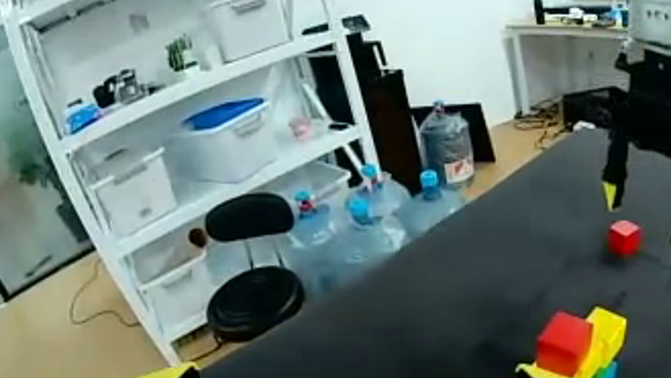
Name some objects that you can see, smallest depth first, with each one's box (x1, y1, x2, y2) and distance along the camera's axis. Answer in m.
red cube: [536, 313, 593, 378], 0.249 m
red cube: [608, 221, 642, 257], 0.445 m
black office chair: [206, 194, 304, 341], 1.248 m
large water bottle: [334, 196, 396, 286], 1.375 m
large water bottle: [400, 170, 465, 239], 1.451 m
large water bottle: [290, 192, 339, 298], 1.482 m
large water bottle: [349, 163, 410, 247], 1.561 m
large water bottle: [420, 102, 475, 190], 2.095 m

